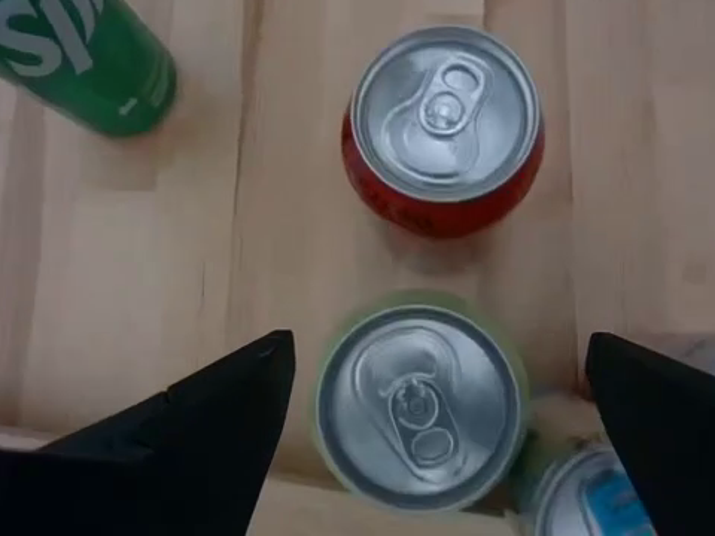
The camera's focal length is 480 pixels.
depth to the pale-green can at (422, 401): 13.0 centimetres.
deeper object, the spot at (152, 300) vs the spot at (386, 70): The spot at (152, 300).
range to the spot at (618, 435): 9.0 centimetres.
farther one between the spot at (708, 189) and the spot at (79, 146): The spot at (79, 146).
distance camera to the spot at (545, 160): 25.2 centimetres.
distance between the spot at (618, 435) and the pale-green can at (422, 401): 5.3 centimetres.
